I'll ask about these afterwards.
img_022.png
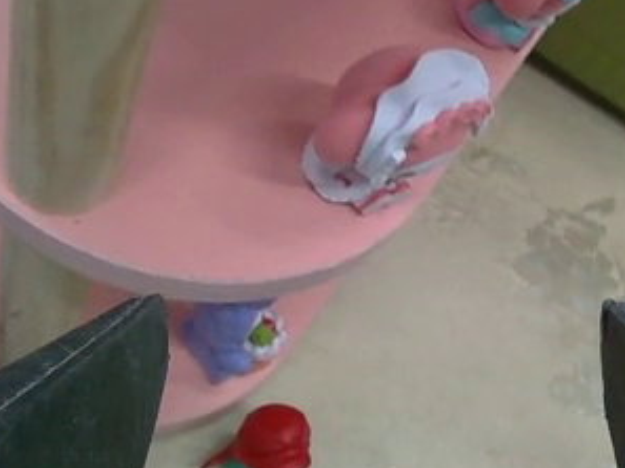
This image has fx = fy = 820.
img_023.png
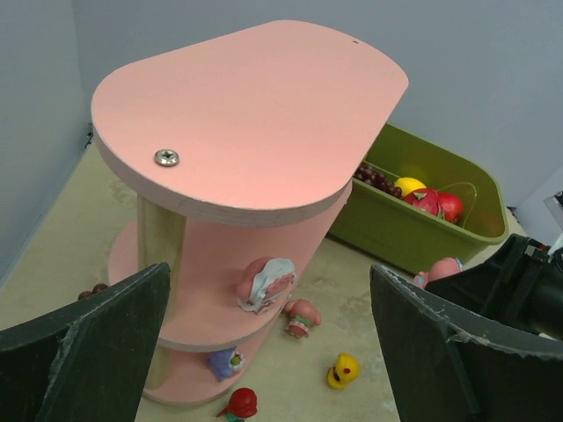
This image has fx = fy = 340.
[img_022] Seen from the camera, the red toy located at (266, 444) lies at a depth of 37.5 centimetres.
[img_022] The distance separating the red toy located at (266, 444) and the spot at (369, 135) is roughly 19.9 centimetres.
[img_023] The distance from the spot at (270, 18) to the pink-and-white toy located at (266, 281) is 55.4 centimetres.
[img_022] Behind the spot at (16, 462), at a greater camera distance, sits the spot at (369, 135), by 12.2 centimetres.
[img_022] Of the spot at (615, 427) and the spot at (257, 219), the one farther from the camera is the spot at (257, 219).
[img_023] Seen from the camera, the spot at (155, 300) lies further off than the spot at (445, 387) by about 4.9 centimetres.
